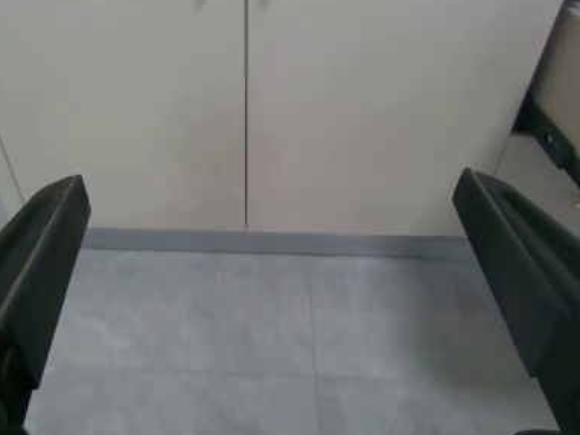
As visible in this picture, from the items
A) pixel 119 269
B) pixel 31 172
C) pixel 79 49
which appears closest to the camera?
pixel 79 49

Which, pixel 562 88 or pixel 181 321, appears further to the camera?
pixel 181 321

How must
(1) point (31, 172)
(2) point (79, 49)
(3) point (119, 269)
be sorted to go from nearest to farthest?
(2) point (79, 49) < (1) point (31, 172) < (3) point (119, 269)

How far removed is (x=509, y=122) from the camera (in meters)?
0.770

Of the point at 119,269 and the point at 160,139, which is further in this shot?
the point at 119,269

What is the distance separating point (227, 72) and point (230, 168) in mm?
170

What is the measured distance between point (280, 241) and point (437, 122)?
14.98 inches

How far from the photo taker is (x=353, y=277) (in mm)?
986

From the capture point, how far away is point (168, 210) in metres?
0.857

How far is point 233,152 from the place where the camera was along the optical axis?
2.565 feet

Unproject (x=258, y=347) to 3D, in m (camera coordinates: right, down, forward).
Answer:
(-0.057, 0.220, 0.837)

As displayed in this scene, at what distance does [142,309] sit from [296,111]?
1.460ft

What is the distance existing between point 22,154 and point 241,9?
422mm

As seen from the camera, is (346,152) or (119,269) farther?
(119,269)

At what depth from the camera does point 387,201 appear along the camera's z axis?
87.1 cm

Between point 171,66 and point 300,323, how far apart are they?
48.8cm

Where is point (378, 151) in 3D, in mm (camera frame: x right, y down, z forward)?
(135, -104, 796)

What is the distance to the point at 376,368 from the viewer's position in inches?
32.58

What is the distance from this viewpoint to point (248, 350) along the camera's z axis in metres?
0.832

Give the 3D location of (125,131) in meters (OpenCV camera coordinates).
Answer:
(-0.256, -0.133, 0.740)

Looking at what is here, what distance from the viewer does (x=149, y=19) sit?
0.627 meters

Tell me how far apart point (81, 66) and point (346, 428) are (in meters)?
0.648

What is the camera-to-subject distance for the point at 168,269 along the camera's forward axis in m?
0.962
